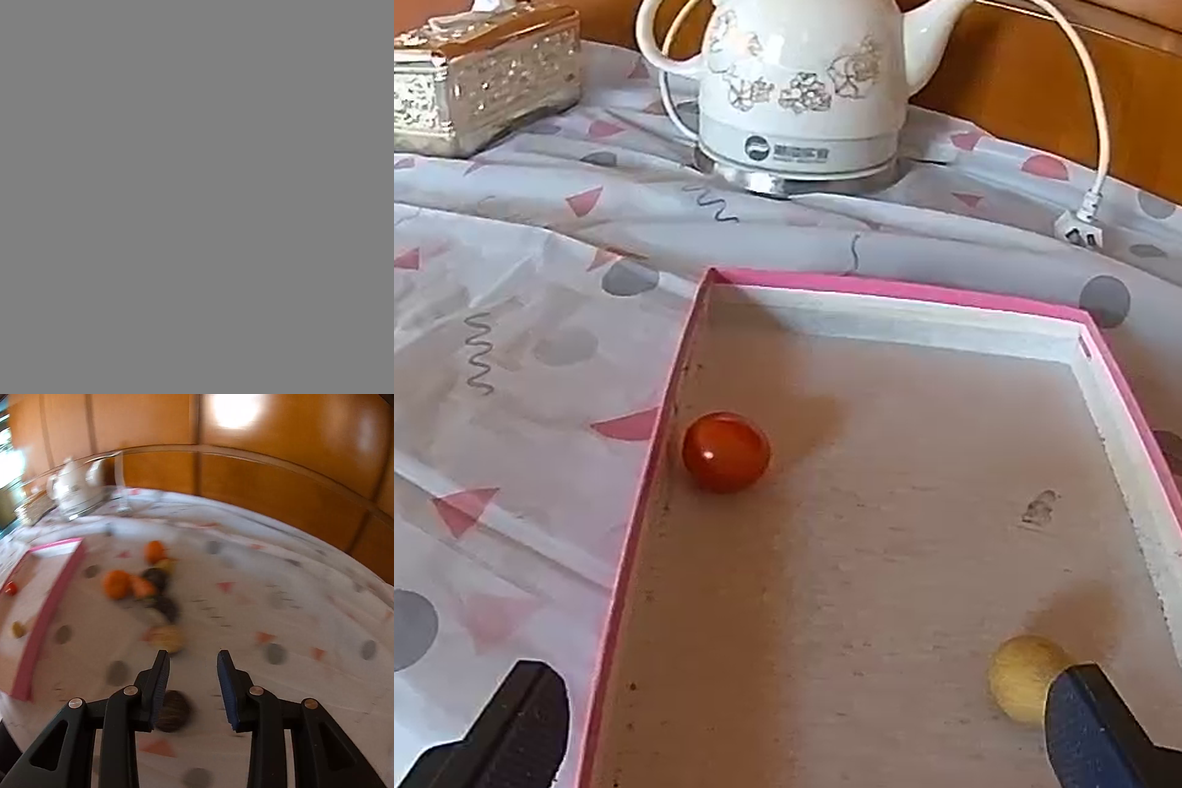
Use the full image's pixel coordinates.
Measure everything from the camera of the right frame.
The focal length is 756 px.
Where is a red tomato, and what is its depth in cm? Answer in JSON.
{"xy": [727, 454], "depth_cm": 26.2}
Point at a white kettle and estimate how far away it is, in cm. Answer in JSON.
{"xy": [800, 74], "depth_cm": 43.5}
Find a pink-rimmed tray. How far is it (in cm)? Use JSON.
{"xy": [1155, 479], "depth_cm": 27.0}
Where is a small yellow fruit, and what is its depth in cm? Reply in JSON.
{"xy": [1027, 674], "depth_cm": 20.3}
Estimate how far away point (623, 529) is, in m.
0.26
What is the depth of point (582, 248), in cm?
39.4
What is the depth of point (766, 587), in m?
0.24
